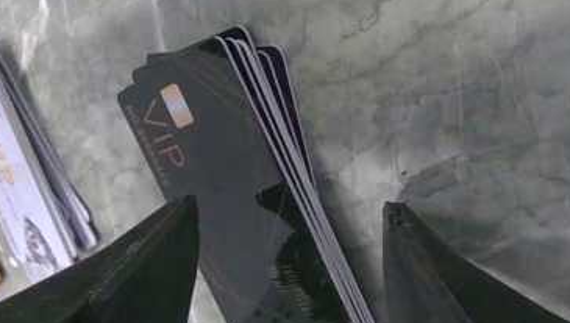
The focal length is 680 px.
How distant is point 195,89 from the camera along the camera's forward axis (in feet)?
0.554

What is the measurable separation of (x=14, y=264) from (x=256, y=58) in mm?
235

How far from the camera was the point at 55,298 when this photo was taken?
0.092 metres

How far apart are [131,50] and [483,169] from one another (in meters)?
0.110

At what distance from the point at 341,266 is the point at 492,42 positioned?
69mm

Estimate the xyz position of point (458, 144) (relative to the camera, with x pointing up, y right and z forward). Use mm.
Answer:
(3, 34, 133)

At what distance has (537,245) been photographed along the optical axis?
0.130 m

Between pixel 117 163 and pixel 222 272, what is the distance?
60 millimetres

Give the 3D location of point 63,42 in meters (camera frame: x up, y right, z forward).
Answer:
(0.039, -0.072, 0.221)

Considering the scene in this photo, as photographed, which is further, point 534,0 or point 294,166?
point 294,166

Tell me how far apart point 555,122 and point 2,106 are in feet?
0.655

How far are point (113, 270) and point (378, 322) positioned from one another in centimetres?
8.7

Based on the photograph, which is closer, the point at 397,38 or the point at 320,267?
the point at 397,38

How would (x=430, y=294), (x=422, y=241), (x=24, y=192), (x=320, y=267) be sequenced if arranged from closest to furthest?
(x=430, y=294), (x=422, y=241), (x=320, y=267), (x=24, y=192)

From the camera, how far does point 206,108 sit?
0.553 ft

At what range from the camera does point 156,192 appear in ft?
0.718

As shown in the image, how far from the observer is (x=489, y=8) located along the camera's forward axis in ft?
0.382

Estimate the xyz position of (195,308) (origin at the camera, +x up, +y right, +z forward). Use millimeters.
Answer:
(-49, -30, 233)

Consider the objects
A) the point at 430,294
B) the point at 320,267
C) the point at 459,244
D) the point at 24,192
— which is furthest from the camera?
the point at 24,192

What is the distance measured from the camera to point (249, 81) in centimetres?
15.7

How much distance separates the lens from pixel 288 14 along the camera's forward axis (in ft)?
0.489

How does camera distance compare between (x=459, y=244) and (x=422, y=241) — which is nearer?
(x=422, y=241)

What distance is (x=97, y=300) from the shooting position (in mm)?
89
